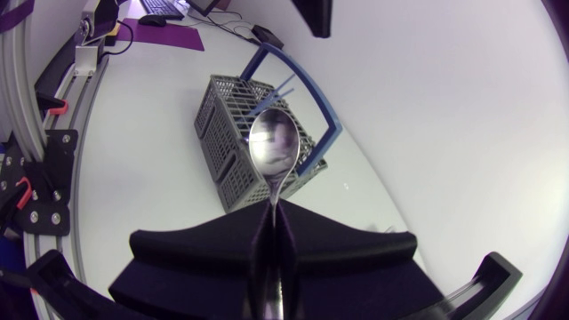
> What's the camera depth reading for the point at (x=348, y=16) (cm)? A rough figure will do. Use a full sentence.
The range from the camera to the point at (x=348, y=16) is 79 centimetres.
> What's the camera depth reading for the point at (x=438, y=209) (cm)? A rough figure will do. Use a full sentence.
The range from the camera to the point at (x=438, y=209) is 54 centimetres.
> What's the camera depth reading for the point at (x=233, y=8) (cm)? A rough figure will do. Use a full sentence.
The range from the camera to the point at (x=233, y=8) is 168 centimetres.
> What's the camera depth reading for the point at (x=283, y=27) (cm)? A rough figure will do. Use a full sentence.
The range from the camera to the point at (x=283, y=27) is 113 centimetres.
> What's the camera depth reading for the point at (x=263, y=137) (cm)? A rough figure will do. Use a full sentence.
The range from the camera to the point at (x=263, y=137) is 13 centimetres.
> What's the camera depth reading for the point at (x=380, y=157) (cm)? A rough figure will do. Use a full sentence.
The range from the camera to the point at (x=380, y=157) is 73 centimetres.
